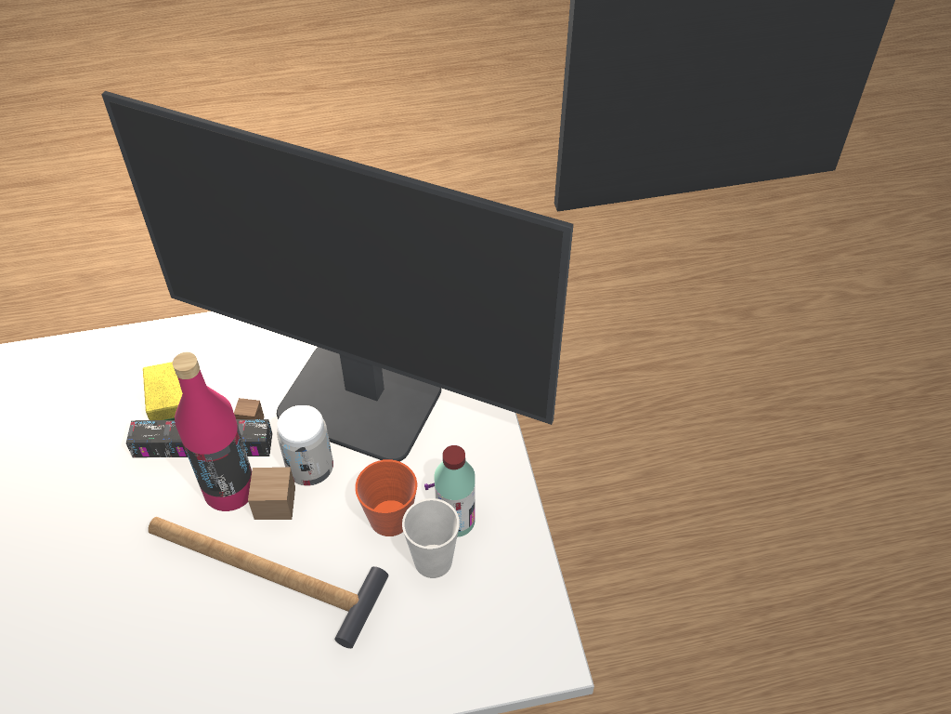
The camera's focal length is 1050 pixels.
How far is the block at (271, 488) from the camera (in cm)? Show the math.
Physical size ≈ 7.3 cm
Edges: (271, 468), (271, 519)
Size in the image = 519 − 468 = 51 px
Depth = focal length × physical size / size in the image = 1050 × 7.3 / 51 = 150.3 cm
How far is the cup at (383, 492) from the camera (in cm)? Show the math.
Physical size ≈ 9.6 cm
Edges: (371, 526), (396, 461)
Size in the image = √((396 − 371)² + (526 − 461)²) = 70 px
Depth = focal length × physical size / size in the image = 1050 × 9.6 / 70 = 144.0 cm
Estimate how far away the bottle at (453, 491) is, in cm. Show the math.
Physical size ≈ 5.3 cm
Edges: (435, 491), (475, 491)
Size in the image = 475 − 435 = 40 px
Depth = focal length × physical size / size in the image = 1050 × 5.3 / 40 = 139.1 cm
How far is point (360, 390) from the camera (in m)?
1.613
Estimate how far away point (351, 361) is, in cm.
156.2
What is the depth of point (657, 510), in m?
2.222
